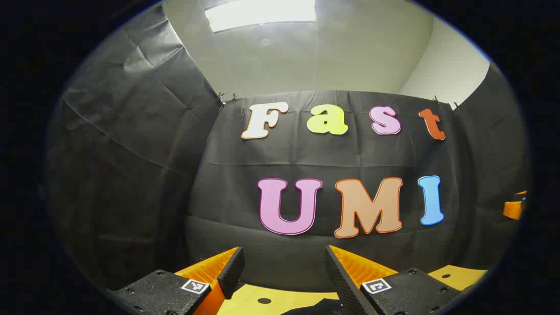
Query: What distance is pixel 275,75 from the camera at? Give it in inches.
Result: 91.6 in
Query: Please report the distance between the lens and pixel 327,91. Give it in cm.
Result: 106.6 cm
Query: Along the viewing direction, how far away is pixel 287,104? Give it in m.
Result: 1.079 m
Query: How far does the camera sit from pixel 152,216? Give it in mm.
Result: 509 mm
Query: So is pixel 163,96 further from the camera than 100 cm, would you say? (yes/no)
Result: no
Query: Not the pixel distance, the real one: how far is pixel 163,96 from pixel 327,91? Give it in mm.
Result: 1056 mm
